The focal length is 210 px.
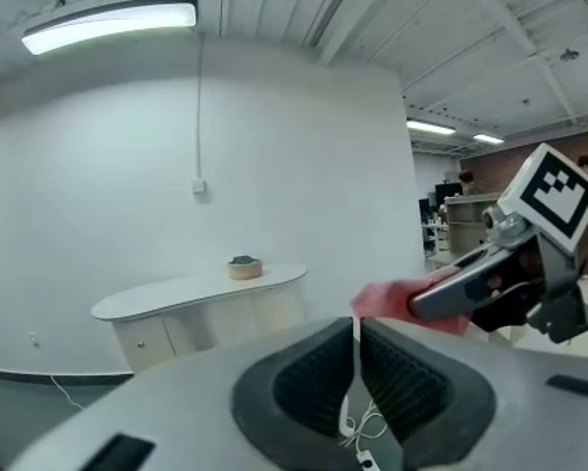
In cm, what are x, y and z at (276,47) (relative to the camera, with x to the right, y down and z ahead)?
(-25.6, -164.0, 149.5)

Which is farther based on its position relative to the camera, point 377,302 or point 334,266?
point 334,266

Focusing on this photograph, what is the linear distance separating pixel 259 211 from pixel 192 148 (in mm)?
662

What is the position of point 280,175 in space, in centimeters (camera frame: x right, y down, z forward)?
(-11.1, -45.3, 158.3)

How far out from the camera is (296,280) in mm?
1107

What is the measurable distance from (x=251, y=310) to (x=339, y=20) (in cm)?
240.4

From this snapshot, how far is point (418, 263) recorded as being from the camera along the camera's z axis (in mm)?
1966

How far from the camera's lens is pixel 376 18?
1145 mm

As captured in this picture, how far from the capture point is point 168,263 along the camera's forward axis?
4.745 ft

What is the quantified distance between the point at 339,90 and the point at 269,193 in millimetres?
1166

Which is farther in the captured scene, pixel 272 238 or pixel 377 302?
pixel 272 238

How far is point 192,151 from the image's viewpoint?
4.694ft

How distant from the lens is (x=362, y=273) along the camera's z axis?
5.869ft

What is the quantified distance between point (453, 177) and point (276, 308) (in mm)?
6068

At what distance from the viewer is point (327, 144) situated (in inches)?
64.97

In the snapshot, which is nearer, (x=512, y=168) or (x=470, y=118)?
(x=470, y=118)

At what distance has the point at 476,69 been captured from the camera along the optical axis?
1.44 meters

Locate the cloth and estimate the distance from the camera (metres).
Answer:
[387, 300], 0.178 metres
